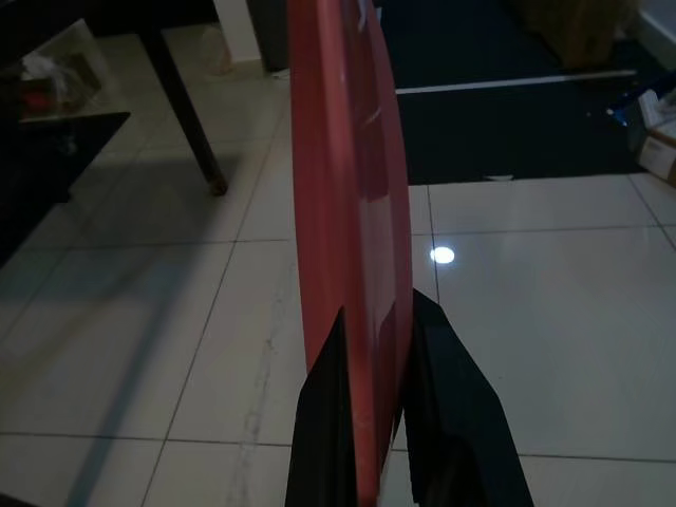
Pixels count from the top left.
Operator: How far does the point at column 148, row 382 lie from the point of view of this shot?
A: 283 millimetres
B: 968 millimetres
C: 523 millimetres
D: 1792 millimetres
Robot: B: 968 millimetres
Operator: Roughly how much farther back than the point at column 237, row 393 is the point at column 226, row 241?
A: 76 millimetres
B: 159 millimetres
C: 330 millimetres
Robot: C: 330 millimetres
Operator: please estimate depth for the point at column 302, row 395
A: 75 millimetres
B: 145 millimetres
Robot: A: 75 millimetres
